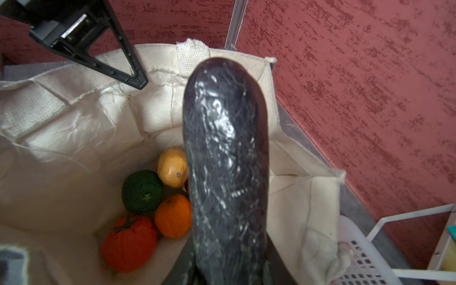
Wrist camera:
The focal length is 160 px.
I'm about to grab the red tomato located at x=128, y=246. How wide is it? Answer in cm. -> 6.8 cm wide.
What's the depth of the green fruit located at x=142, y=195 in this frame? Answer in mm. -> The camera is 250 mm from the green fruit located at x=142, y=195.
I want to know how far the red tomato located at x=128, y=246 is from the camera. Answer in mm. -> Its depth is about 220 mm.
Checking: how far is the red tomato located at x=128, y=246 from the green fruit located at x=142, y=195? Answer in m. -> Roughly 0.064 m.
